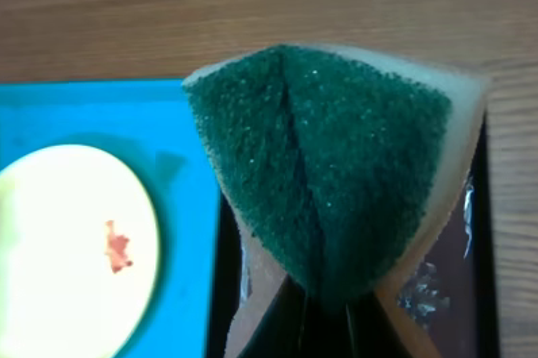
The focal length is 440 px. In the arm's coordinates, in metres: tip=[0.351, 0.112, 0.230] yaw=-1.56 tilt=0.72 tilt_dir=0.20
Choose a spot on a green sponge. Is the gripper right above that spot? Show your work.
Green sponge: at (322, 162)
Going straight down, the gripper lands at: (378, 264)
Gap right in the image ≈ 0.003 m
Gap up in the image ≈ 0.024 m
Image right, in the arm's axes = (cos(yaw), sin(yaw)) = (cos(-1.56), sin(-1.56)) = (0.011, -1.000)
Image up, in the arm's axes = (-sin(yaw), cos(yaw)) = (1.000, 0.011)
Move = gap right × image right + gap up × image up = 0.003 × (0.011, -1.000) + 0.024 × (1.000, 0.011) = (0.024, -0.003) m
Target = tip + move = (0.351, 0.112) + (0.024, -0.003) = (0.375, 0.109) m
Distance to move = √(0.024² + (-0.003)²) = 0.024 m
Lined up (within 0.02 m)? 0.024 ≥ 0.02, so no
